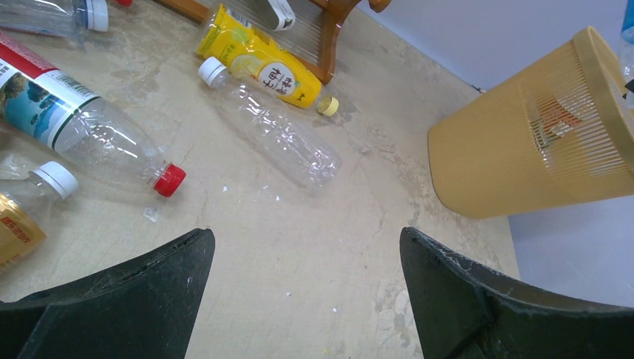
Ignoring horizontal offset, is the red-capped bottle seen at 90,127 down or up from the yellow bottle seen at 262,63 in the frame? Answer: down
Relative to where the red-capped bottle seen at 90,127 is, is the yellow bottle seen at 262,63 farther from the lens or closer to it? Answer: farther
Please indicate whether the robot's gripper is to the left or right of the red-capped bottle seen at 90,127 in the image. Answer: right
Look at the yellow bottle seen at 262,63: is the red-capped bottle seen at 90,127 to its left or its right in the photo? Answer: left
